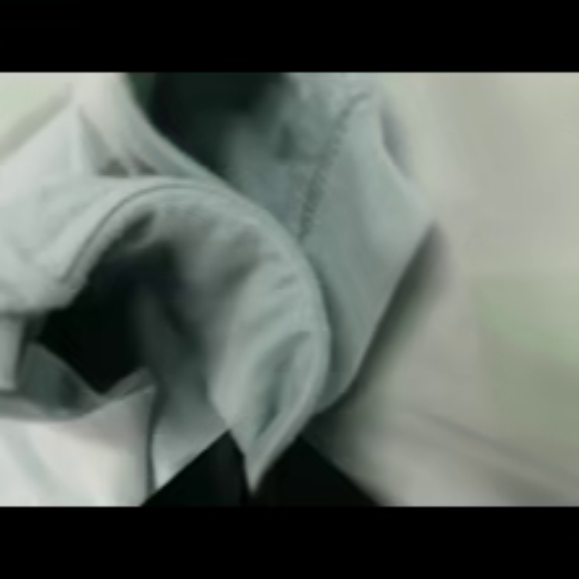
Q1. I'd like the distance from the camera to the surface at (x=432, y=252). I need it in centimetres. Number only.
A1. 13.3

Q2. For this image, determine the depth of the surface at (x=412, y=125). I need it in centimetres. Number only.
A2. 12.6

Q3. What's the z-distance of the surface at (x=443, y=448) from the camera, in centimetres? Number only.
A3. 14.9

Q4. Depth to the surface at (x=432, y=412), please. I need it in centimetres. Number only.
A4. 14.8

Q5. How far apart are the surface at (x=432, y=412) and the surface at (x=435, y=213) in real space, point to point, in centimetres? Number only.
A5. 5.0

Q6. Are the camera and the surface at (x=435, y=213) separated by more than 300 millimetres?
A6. No

